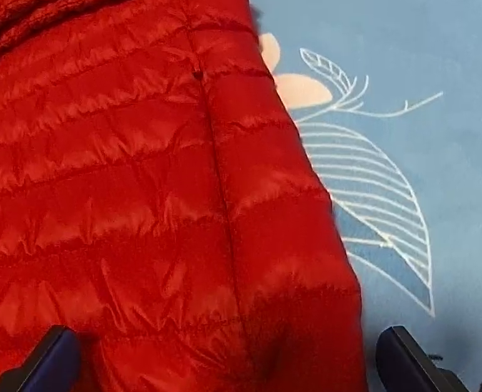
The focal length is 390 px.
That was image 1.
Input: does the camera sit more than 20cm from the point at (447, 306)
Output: No.
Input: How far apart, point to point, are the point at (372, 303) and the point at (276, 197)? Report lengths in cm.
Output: I get 4.8cm.
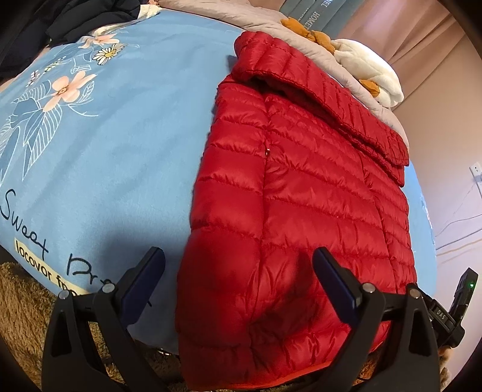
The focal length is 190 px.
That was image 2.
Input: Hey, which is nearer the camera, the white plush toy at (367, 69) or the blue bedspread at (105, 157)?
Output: The blue bedspread is closer to the camera.
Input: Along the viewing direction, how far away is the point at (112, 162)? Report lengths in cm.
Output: It's 11.8cm away.
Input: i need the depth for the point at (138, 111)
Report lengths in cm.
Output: The point at (138, 111) sits about 14.7cm away.
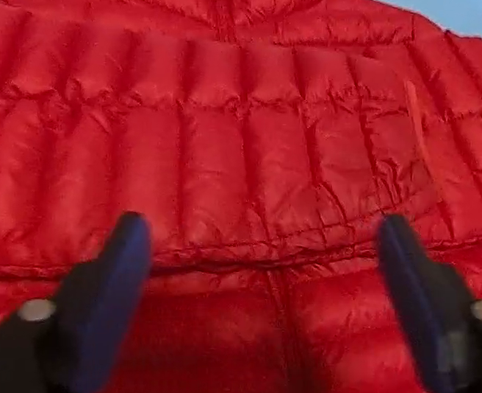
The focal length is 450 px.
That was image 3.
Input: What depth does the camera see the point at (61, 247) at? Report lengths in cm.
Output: It's 19.0cm away.
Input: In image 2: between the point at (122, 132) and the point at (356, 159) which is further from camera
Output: The point at (356, 159) is more distant.
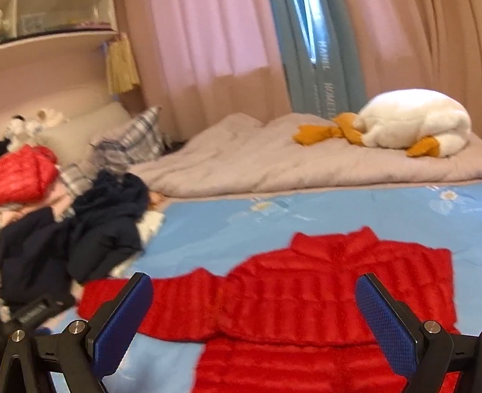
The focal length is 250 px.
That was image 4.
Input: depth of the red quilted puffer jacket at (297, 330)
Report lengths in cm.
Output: That's 32.3cm.
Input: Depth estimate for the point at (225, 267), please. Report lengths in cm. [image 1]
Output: The point at (225, 267) sits about 11.8cm away.
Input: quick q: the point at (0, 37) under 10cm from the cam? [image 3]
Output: No.
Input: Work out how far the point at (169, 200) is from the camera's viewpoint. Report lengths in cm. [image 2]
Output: 12.7cm.
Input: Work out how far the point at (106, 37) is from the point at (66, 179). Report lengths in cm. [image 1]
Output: It's about 9.8cm.
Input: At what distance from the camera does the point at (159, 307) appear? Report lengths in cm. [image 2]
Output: Maybe 9.3cm.
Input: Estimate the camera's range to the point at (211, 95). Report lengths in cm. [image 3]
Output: The camera is 23.3cm from the point at (211, 95).
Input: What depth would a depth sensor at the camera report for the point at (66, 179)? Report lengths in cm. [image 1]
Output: About 15.0cm.
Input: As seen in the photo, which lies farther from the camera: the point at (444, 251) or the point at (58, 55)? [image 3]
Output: The point at (444, 251) is further.
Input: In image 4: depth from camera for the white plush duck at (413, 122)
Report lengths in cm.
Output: Close to 67.4cm.
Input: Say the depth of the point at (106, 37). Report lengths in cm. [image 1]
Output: 19.9cm, roughly.
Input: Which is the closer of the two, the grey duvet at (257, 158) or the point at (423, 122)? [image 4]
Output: Closer: the point at (423, 122)
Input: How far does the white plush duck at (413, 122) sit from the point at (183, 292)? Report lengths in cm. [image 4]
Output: My estimate is 86.6cm.
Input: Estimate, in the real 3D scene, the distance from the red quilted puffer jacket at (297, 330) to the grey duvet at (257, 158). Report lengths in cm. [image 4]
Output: I'd say 74.6cm.
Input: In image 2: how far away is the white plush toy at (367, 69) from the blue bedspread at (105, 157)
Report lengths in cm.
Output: I get 103.5cm.
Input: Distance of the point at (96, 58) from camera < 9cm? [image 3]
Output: No.
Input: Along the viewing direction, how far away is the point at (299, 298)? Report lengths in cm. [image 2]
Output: About 10.8cm.
